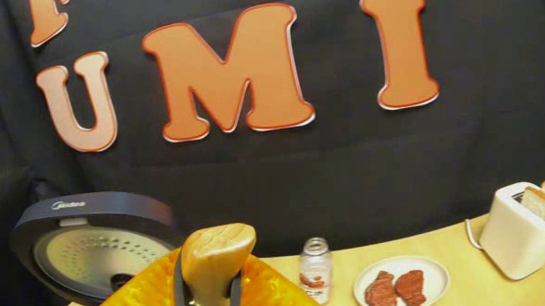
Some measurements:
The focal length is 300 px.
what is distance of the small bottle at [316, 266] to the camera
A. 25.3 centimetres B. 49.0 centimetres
B
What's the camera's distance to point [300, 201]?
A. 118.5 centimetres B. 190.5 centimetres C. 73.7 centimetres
C
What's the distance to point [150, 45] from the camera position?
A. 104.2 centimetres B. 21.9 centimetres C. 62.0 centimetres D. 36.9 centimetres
C
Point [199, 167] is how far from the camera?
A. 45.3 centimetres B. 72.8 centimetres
B
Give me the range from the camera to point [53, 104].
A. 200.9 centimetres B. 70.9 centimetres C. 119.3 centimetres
B
